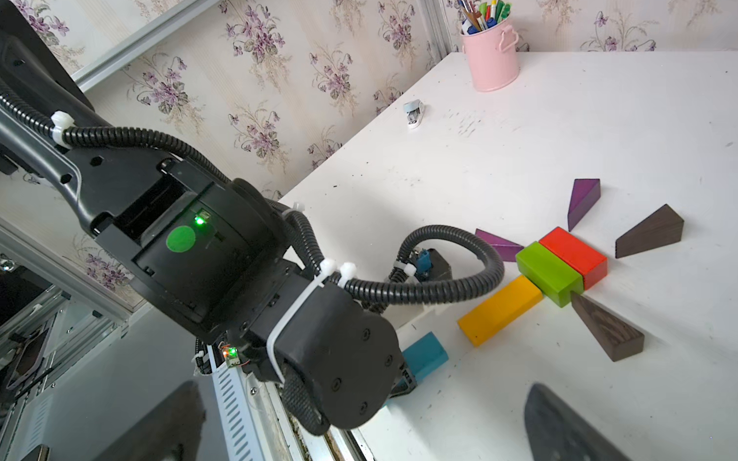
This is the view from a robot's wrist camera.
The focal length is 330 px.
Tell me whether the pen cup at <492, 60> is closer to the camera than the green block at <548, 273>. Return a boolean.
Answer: False
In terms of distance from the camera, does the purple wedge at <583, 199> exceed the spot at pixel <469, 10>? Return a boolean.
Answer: False
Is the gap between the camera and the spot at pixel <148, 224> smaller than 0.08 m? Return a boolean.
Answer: False
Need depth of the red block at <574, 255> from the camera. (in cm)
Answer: ~36 cm
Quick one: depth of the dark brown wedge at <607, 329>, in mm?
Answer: ~308 mm
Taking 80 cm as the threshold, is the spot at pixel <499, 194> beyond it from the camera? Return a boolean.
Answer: False
